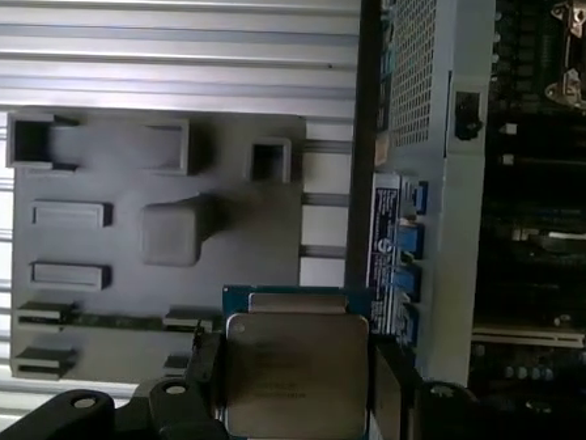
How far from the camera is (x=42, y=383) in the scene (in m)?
0.399

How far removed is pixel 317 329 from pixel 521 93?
0.930 ft

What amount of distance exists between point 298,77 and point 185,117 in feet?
0.294

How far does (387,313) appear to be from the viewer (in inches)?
14.85

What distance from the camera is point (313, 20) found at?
377 mm

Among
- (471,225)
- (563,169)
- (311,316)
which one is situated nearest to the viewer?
(311,316)

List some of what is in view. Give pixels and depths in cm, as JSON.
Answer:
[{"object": "cpu", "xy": [294, 379], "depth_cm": 15.8}, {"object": "grey plastic tray", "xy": [157, 246], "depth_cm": 24.6}]

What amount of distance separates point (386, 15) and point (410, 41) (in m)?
0.067

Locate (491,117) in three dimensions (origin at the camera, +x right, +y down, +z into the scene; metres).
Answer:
(0.137, -0.072, 0.365)

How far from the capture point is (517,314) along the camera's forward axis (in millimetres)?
378

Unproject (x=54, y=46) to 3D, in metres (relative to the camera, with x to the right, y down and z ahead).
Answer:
(-0.182, -0.132, 0.375)

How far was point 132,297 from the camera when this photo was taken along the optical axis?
387mm

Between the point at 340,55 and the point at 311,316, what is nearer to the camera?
the point at 311,316

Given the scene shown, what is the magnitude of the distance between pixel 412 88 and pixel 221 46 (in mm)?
166

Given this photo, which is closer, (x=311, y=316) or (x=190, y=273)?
(x=311, y=316)

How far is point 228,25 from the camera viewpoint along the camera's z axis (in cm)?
37.6

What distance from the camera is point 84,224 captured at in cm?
37.4

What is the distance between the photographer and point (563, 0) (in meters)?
0.361
